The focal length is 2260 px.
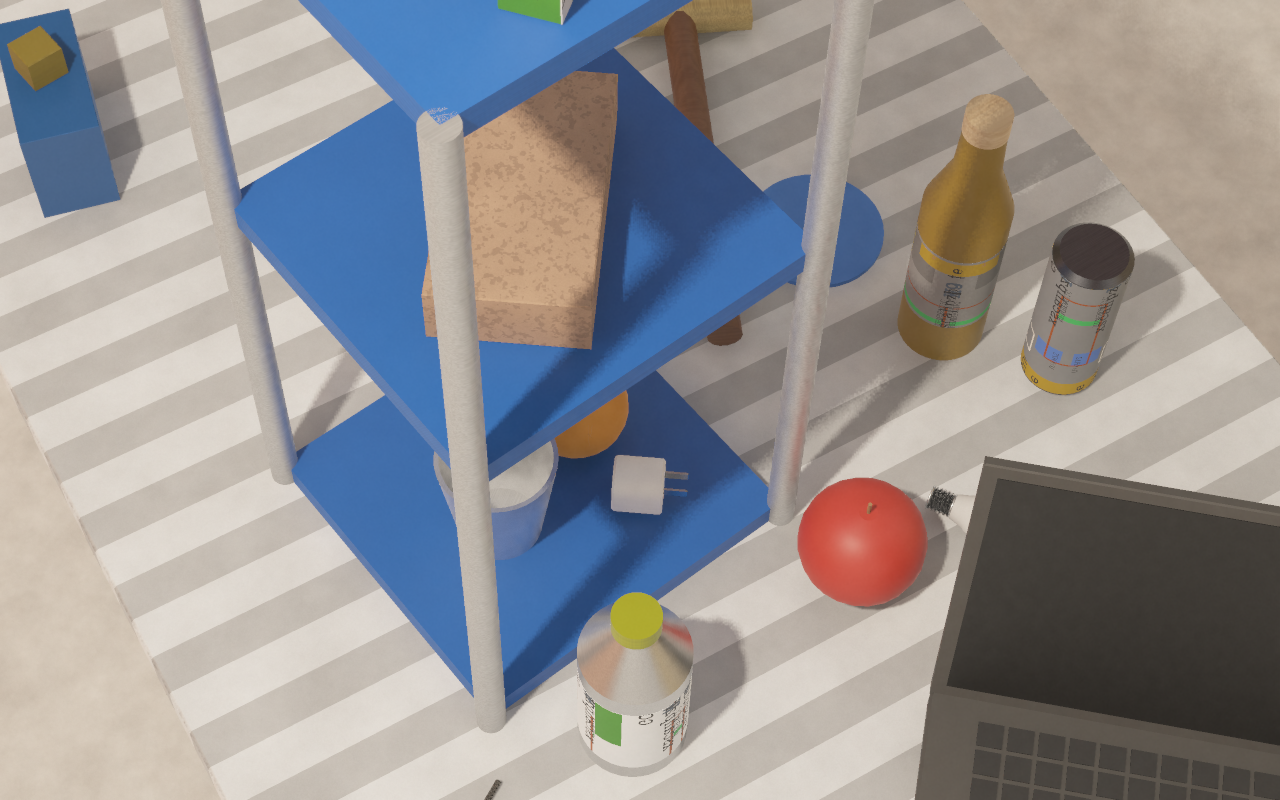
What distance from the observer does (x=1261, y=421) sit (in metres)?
1.54

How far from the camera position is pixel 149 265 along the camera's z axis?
1593 millimetres

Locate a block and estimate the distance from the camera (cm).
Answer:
(59, 123), 155.3 cm

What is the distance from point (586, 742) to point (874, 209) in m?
0.47

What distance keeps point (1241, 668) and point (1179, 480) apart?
19.5 centimetres

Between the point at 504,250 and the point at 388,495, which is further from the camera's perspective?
the point at 388,495

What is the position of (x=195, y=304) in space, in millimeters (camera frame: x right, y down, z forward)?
(-310, -67, 1576)

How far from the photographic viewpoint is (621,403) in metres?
1.46

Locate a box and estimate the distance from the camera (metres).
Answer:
(540,214), 1.200 metres

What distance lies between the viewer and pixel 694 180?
126.4 cm

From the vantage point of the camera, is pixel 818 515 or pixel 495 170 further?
pixel 818 515

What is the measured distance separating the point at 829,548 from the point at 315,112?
53.8 cm

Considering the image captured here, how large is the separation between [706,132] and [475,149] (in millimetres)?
440

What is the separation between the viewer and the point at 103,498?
1.49 meters

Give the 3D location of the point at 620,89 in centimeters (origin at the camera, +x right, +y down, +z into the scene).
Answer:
(-1.1, -17.8, 129.8)

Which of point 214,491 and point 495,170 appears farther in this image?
point 214,491

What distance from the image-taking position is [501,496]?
147.5cm

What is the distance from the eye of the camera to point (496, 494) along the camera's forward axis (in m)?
1.48

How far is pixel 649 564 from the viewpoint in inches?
57.29
